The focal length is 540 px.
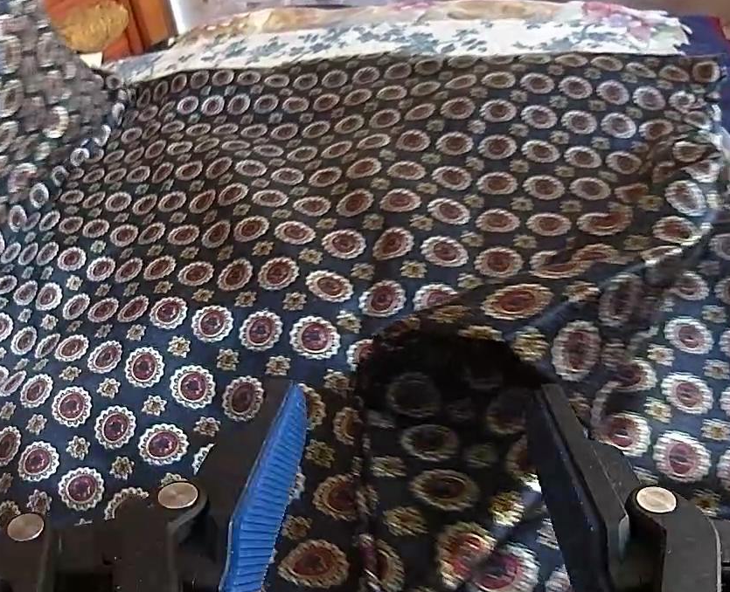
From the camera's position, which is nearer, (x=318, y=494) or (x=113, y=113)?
(x=318, y=494)

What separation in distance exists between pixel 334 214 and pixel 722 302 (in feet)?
0.522

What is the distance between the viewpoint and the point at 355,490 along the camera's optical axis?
0.143 metres

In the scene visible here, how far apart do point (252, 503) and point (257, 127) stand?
10.06 inches

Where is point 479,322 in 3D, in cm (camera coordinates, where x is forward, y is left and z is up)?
(13.8, -3.0, -0.7)

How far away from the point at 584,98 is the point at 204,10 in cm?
230.2

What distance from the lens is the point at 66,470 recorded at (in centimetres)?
15.4

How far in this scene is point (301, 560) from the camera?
0.124 meters

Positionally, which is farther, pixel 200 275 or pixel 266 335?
pixel 200 275

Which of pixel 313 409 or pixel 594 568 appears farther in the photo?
pixel 313 409

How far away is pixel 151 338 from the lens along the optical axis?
193 millimetres

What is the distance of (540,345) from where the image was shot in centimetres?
13.4

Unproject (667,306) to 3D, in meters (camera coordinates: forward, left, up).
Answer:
(0.159, -0.101, -0.005)

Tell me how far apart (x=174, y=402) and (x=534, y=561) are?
0.124 m

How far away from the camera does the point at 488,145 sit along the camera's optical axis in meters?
0.238

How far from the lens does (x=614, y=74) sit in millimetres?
249

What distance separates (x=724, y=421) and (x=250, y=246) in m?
0.186

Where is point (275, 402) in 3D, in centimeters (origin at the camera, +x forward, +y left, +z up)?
(10.6, 1.8, -2.2)

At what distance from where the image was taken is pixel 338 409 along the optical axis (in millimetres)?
164

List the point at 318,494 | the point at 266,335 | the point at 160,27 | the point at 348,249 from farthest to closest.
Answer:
the point at 160,27, the point at 348,249, the point at 266,335, the point at 318,494

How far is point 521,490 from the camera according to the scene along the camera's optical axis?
0.120 m

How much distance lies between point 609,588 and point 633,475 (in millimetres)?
24

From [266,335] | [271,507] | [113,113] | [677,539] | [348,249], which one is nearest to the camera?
[677,539]
